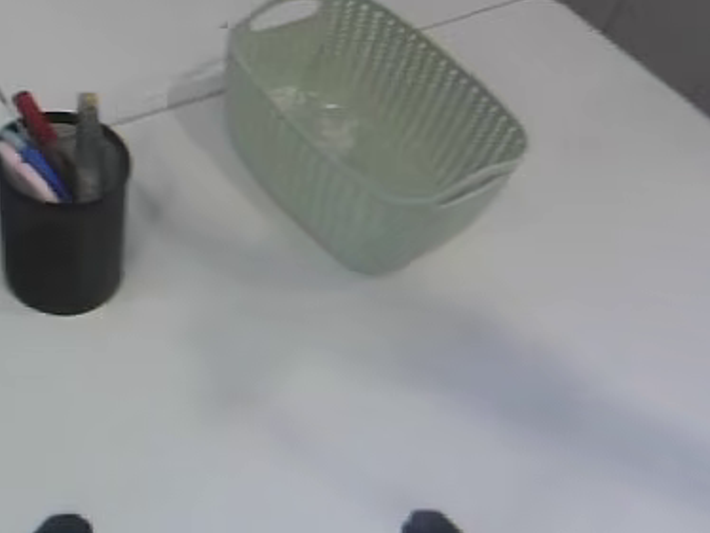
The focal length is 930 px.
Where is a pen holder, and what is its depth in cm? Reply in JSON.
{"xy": [61, 249], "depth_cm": 56.7}
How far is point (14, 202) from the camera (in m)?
0.547
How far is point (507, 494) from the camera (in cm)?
58.6
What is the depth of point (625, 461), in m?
0.616
